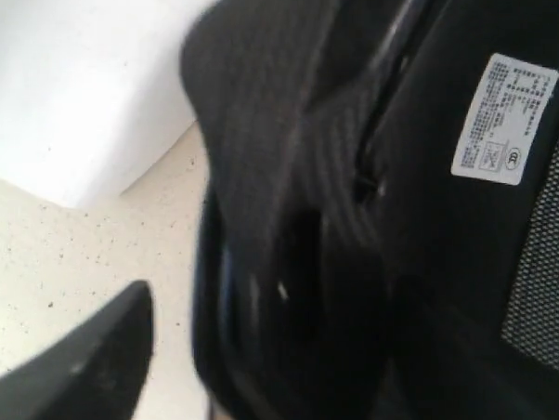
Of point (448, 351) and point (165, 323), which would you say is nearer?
point (448, 351)

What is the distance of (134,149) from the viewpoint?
0.178 m

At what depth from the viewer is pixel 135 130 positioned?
171 millimetres

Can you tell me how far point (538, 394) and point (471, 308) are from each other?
0.111 m

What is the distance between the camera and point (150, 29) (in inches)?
6.12

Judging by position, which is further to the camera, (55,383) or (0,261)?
(0,261)

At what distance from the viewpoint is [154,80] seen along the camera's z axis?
0.163 m

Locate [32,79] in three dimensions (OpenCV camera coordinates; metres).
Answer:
(-0.086, -0.045, 0.157)

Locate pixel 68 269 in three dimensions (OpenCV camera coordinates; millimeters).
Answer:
(-96, 27, 210)

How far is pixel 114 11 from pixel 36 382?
0.123m

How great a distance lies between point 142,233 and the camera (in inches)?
8.18

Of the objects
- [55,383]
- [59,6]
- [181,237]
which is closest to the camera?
[55,383]

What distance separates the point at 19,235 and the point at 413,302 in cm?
18.7

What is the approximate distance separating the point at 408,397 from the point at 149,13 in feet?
0.459

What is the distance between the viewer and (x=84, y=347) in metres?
0.084

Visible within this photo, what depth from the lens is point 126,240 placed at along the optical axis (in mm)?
209

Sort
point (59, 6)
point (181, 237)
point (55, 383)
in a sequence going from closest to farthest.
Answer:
1. point (55, 383)
2. point (59, 6)
3. point (181, 237)

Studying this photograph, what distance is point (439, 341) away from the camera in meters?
0.092

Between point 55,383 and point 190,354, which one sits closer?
point 55,383

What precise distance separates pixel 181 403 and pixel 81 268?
7.5 centimetres

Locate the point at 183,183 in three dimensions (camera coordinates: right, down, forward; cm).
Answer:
(-4.4, -1.2, 20.7)

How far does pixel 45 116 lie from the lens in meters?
0.162

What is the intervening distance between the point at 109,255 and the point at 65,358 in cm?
13.5
